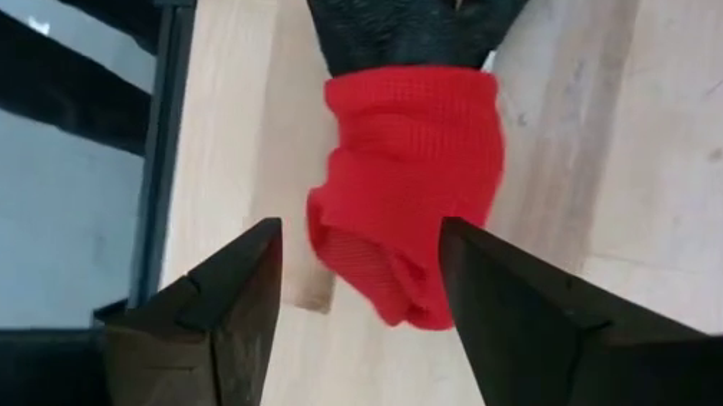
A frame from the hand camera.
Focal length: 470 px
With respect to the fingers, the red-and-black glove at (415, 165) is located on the right.
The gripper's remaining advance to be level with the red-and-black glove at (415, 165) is 34 millimeters.
